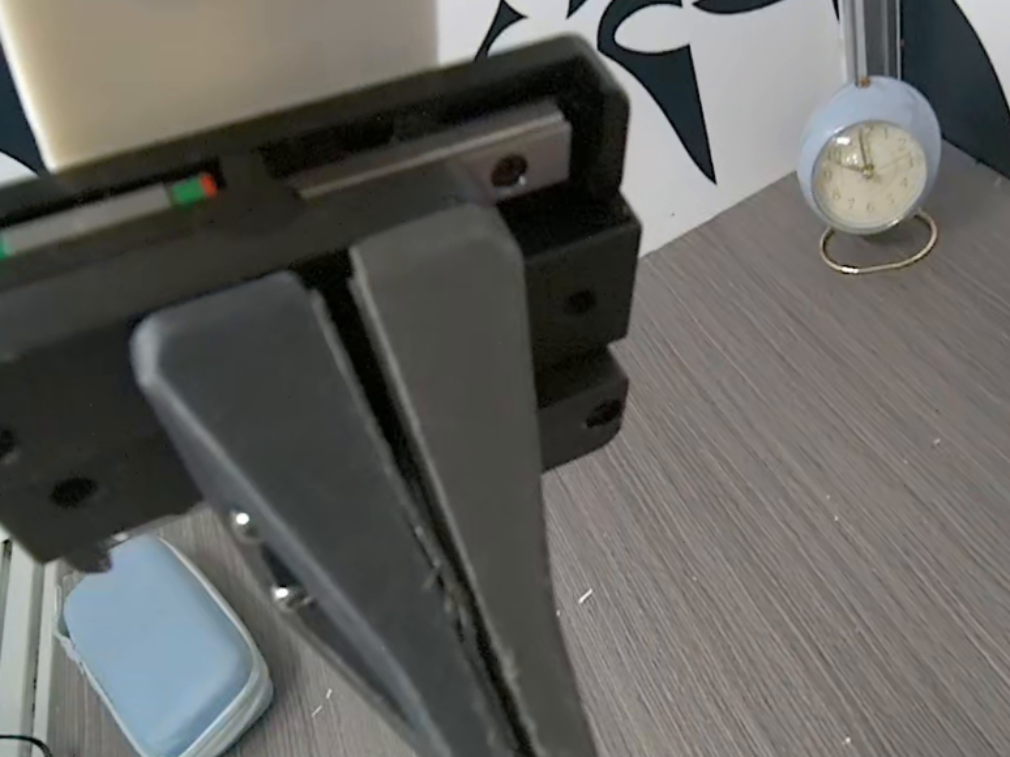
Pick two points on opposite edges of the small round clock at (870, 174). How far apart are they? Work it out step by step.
Actual size ≈ 8.4 cm
Endpoints: (797, 174), (934, 174)
Size in pixels = 934 - 797 = 137 px
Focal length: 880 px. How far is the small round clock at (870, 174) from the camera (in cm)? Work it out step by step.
Depth = focal length · actual size / size in pixels = 880 · 8.4 / 137 = 54.0 cm
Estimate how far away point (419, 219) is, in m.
0.108
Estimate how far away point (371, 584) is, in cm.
9.8
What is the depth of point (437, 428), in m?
0.103
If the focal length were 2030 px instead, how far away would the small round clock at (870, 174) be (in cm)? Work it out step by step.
Depth = focal length · actual size / size in pixels = 2030 · 8.4 / 137 = 124.5 cm
